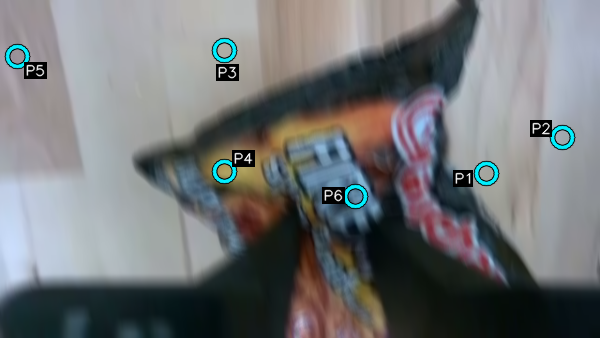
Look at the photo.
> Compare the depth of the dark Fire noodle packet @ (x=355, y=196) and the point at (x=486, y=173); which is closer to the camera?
The dark Fire noodle packet @ (x=355, y=196) is closer.
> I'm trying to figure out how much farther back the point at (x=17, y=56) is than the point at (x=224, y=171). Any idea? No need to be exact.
I'd say 2 centimeters.
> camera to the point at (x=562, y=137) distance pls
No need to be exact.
14 centimeters.
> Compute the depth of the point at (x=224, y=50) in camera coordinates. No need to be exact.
The camera is 13 centimeters from the point at (x=224, y=50).
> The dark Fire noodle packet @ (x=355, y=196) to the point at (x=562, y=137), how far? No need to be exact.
Straight line: 12 centimeters.
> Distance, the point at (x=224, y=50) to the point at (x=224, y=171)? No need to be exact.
They're about 6 centimeters apart.
